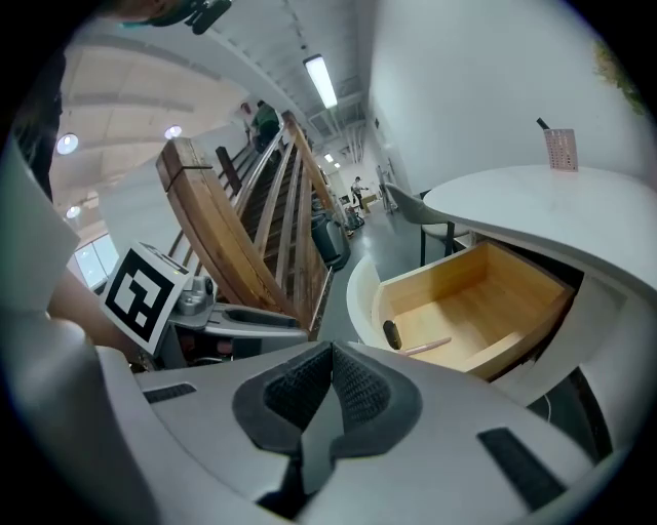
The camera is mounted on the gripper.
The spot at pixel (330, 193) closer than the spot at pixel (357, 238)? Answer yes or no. Yes.
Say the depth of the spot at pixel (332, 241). 188 centimeters, roughly.
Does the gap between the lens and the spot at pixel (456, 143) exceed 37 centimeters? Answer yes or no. Yes.
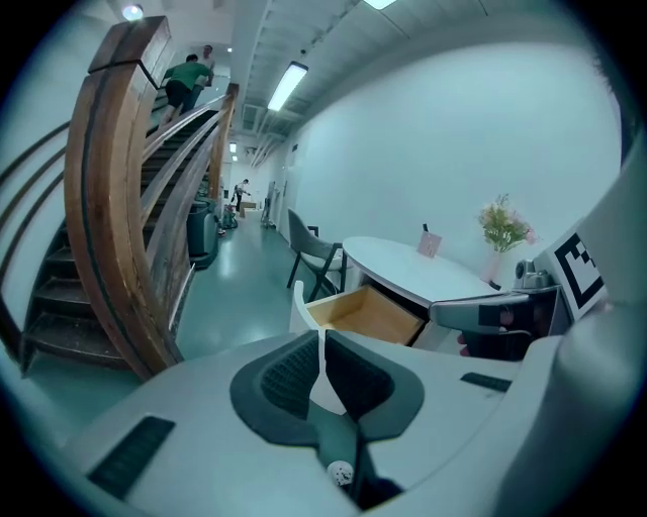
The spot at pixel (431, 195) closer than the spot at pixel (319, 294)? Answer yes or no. Yes.
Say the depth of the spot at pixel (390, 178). 96 centimeters, roughly.
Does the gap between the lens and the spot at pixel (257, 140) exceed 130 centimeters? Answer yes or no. Yes.
